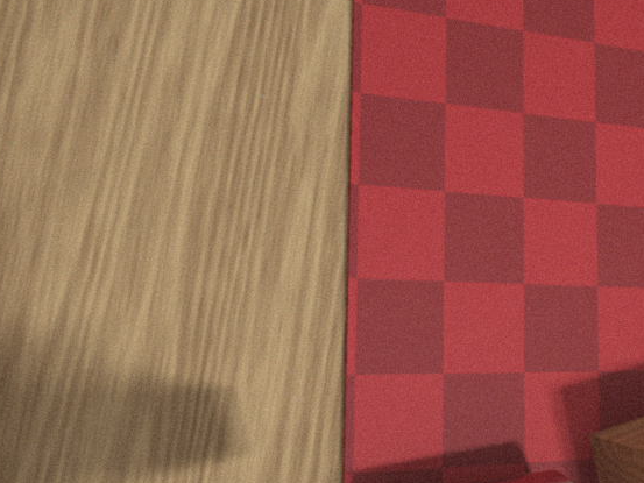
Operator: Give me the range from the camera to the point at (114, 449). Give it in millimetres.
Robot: Close to 166 mm.
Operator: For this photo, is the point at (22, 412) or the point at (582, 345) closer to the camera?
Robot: the point at (22, 412)
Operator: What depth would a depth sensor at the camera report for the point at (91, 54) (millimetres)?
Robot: The depth is 174 mm.
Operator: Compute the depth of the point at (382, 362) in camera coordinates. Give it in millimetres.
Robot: Approximately 183 mm.
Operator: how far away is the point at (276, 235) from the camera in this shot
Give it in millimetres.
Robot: I'd estimate 181 mm.
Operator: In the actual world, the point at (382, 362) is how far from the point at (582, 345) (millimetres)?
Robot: I get 67 mm.
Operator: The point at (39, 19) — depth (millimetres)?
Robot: About 172 mm.
